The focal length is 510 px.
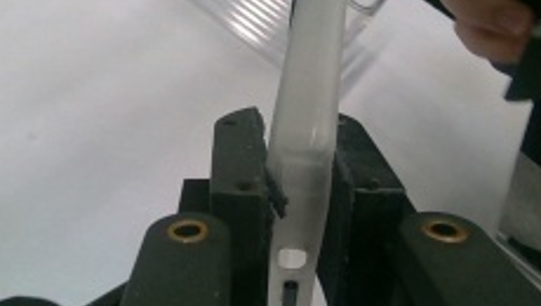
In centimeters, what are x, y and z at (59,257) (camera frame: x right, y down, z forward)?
(-9.4, 4.7, 22.0)

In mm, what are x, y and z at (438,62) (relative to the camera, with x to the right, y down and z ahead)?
(148, -80, 463)

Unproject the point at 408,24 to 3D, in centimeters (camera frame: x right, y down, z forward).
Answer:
(12.6, -11.8, 48.0)

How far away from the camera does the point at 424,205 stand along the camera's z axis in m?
0.347

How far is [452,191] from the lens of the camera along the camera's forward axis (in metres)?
0.368

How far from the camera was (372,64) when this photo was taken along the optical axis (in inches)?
16.45

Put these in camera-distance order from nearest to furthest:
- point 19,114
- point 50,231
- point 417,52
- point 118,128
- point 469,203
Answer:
point 50,231
point 19,114
point 118,128
point 469,203
point 417,52

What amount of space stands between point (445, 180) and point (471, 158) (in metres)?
0.043

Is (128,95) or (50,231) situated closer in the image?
(50,231)

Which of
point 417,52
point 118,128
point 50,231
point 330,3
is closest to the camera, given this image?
point 330,3

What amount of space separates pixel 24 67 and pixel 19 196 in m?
0.083

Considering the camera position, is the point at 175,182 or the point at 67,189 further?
the point at 175,182

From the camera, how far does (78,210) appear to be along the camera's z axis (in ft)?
0.779

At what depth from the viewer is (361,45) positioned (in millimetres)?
427

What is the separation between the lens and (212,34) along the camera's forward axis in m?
0.356

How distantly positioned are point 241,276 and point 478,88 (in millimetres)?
435

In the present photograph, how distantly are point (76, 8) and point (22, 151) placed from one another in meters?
0.117

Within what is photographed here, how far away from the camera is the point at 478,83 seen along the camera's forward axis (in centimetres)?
47.0

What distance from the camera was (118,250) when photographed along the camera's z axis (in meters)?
0.234

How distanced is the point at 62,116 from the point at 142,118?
0.044 meters

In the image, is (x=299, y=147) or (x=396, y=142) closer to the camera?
(x=299, y=147)

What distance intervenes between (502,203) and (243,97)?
206 millimetres

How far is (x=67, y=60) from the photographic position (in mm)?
287
